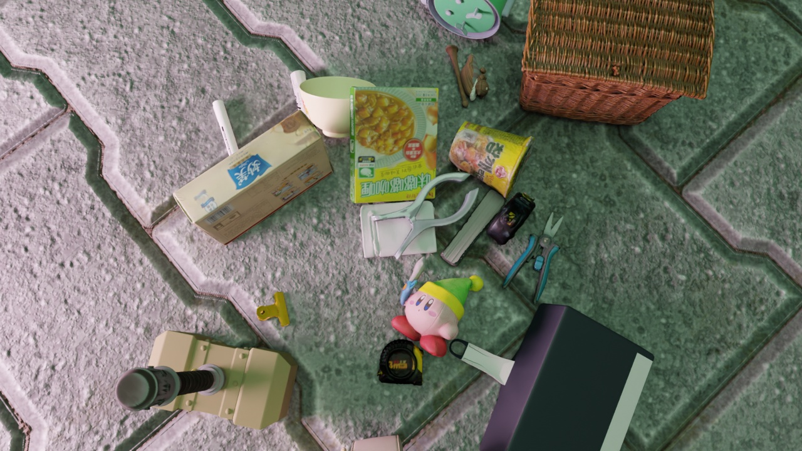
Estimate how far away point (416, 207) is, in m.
0.843
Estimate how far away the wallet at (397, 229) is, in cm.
88.2
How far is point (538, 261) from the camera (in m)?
0.868
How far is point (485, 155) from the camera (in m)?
0.827
